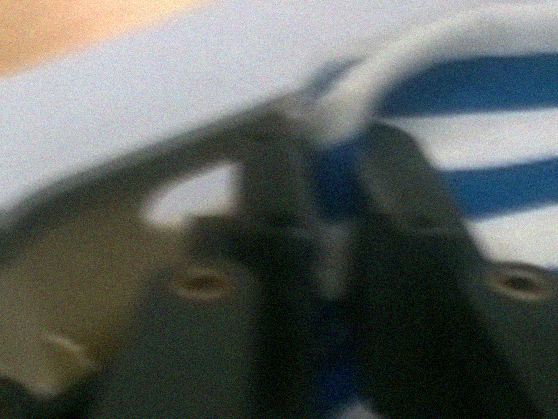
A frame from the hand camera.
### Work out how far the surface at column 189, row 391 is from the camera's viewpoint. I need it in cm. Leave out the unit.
6.2

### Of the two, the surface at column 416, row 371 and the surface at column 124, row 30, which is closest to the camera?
surface at column 416, row 371

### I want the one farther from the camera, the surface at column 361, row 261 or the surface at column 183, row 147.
surface at column 183, row 147

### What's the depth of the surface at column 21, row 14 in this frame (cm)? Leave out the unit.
35.5

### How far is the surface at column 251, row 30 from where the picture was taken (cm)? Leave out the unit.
31.9

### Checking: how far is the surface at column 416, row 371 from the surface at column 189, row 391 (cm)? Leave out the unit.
3.6

